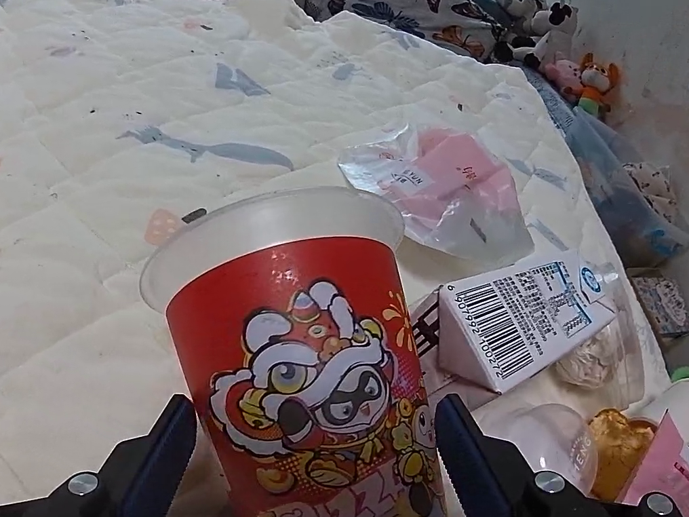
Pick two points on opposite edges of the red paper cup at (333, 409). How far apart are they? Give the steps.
Physical span ≈ 5.8 cm
Endpoints: (207, 430), (426, 395)
Span in the image = √((426 - 207)² + (430 - 395)²) = 222 px
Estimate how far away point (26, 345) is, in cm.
13.6
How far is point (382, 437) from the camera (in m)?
0.094
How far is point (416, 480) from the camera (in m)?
0.096
